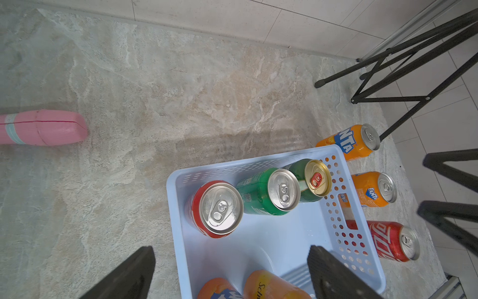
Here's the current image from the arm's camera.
Quick one: lateral offset from the jaws to the pink roll? The sideways correction needed to align the end effector with the pink roll is 22.8 cm left.
To aim straight at the pink roll, how far up or down in the gripper's frame should the gripper travel? Measured in the wrist cam image, the pink roll's vertical distance from the end effector's aim line is 2.4 cm up.
How far should I advance the hand so its fingertips are level with the pink roll? Counting only the direction the gripper points, the pink roll is ahead of the jaw tips by 14.0 cm.
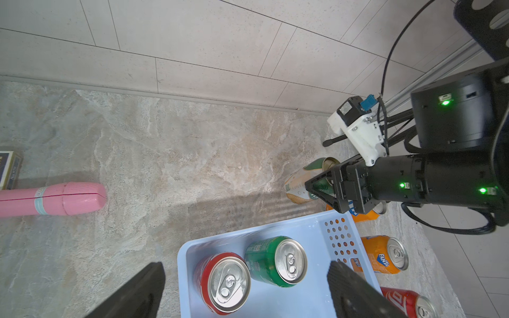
Quick one: lateral offset from the jaws to the red can at (221, 272)? The sideways correction needed to align the end effector with the red can at (221, 272) is 3.0 cm left.
To aim straight at the red can at (221, 272), how far up or down in the gripper's frame should the gripper travel? Measured in the wrist cam image, the red can at (221, 272)'s vertical distance from the end effector's aim line is 11.1 cm down.
How far should I advance the hand so its fingertips are level with the red can at (221, 272)? Counting only the direction the gripper points, the red can at (221, 272) is ahead of the jaw tips by 7.3 cm.
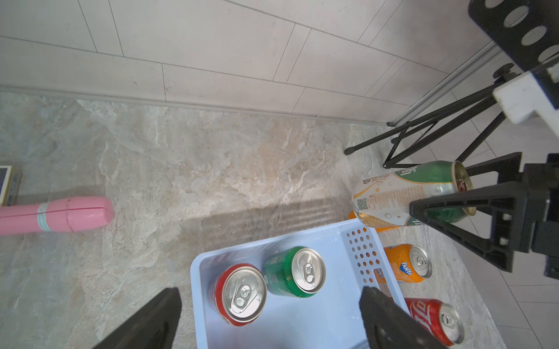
Quick one: lateral offset from the jaws to the pink roll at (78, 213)? The sideways correction needed to align the end effector with the pink roll is 24.8 cm left.
To aim straight at the basket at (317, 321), how far up or down in the gripper's frame should the gripper travel? Measured in the wrist cam image, the basket's vertical distance from the end effector's aim line is 27.4 cm down.
How far should I advance the hand so its fingertips are level with the bright green can at (293, 270)? Counting only the direction the gripper points, the bright green can at (293, 270) is ahead of the jaw tips by 11.6 cm.
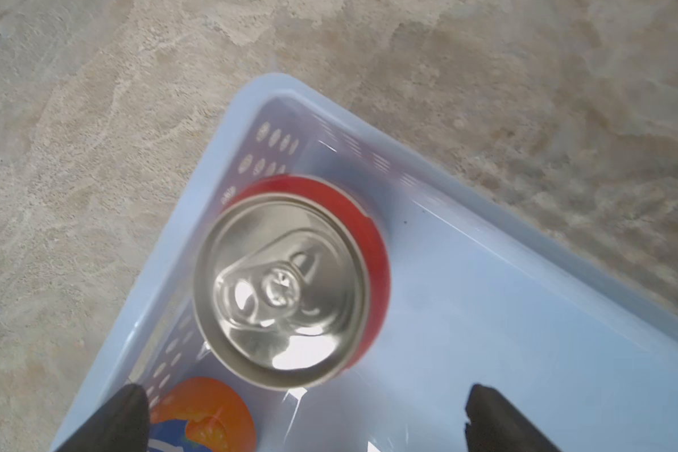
Quick one: lateral offset from the jaws to the grapefruit can at (203, 438)? The sideways correction needed to align the end effector with the grapefruit can at (203, 438) is 5.1 cm left.
To aim straight at the grapefruit can at (203, 438), how far up or down in the gripper's frame should the gripper travel? Measured in the wrist cam image, the grapefruit can at (203, 438)'s vertical distance from the end effector's aim line is 10.1 cm down.
How far should I advance the hand so its fingertips are level with the grapefruit can at (203, 438)? Counting only the direction the gripper points, the grapefruit can at (203, 438) is ahead of the jaw tips by 5.5 cm.
